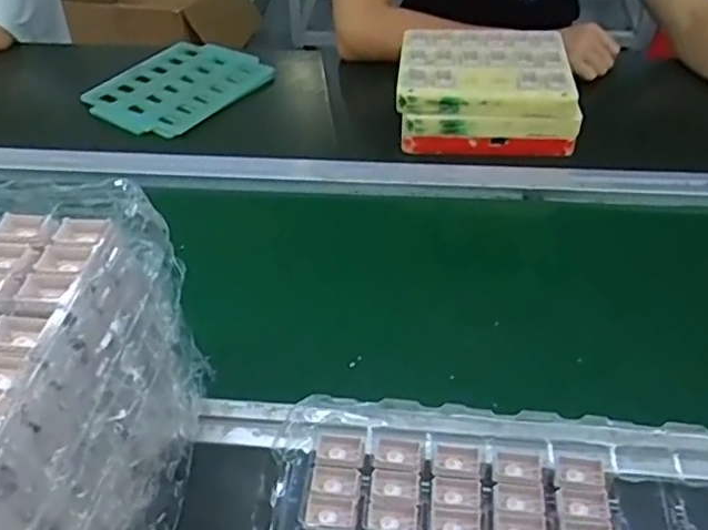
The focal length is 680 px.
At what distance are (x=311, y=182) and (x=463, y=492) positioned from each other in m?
0.41

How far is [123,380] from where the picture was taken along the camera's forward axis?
1.302 ft

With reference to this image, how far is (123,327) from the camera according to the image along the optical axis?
0.40 m

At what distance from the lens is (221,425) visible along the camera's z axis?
0.53 metres

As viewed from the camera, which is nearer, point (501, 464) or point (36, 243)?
point (36, 243)

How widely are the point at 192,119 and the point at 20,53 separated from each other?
40.8cm

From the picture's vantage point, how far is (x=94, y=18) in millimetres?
2081

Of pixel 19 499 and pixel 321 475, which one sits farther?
pixel 321 475

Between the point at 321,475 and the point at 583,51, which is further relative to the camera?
the point at 583,51

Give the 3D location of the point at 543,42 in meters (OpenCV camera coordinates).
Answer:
(0.237, -0.278, 0.850)

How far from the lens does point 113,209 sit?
40.6 centimetres

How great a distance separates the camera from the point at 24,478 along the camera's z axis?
0.33 metres

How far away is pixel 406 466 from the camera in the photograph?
1.591 feet

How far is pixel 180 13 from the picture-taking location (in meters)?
2.10

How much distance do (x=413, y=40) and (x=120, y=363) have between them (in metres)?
0.62

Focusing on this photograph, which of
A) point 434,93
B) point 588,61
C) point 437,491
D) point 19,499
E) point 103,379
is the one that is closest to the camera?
point 19,499

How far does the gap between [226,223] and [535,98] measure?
0.44 meters

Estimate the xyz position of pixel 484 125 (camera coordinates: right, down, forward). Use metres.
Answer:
(0.149, -0.159, 0.777)

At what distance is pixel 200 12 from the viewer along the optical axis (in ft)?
6.97

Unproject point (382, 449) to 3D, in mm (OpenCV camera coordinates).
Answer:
(21, 135, 494)

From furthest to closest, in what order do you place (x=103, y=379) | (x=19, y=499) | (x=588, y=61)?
(x=588, y=61) → (x=103, y=379) → (x=19, y=499)

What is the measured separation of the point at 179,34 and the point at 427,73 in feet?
5.05

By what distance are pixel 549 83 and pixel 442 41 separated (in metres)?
0.16
